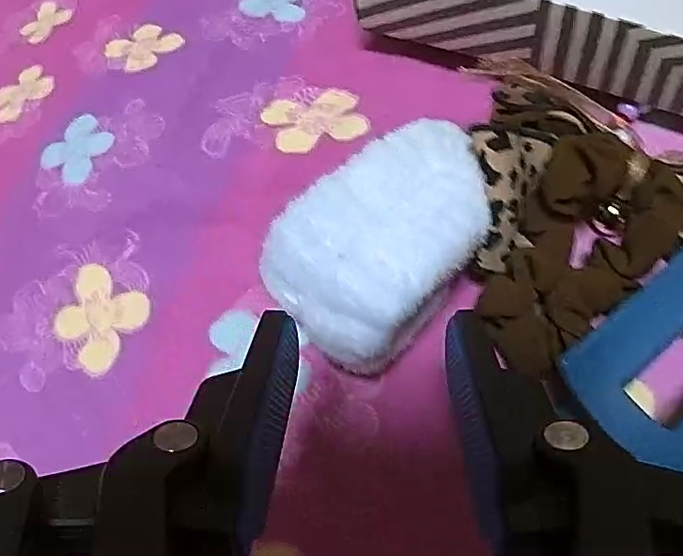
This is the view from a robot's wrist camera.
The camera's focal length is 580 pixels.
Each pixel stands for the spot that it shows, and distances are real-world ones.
Checking: how far is pixel <620, 200> from pixel <87, 15>? Round it. Spell it out.
=> thirty centimetres
Checking: how far is pixel <13, 437> from pixel <670, 529>? Round it. Spell it out.
=> twenty centimetres
Checking: how far is pixel <675, 548> from pixel <226, 215>? Round it. Spell it out.
=> eighteen centimetres
Depth to pixel <38, 123>, please. Round it. Spell it out.
=> twenty-five centimetres
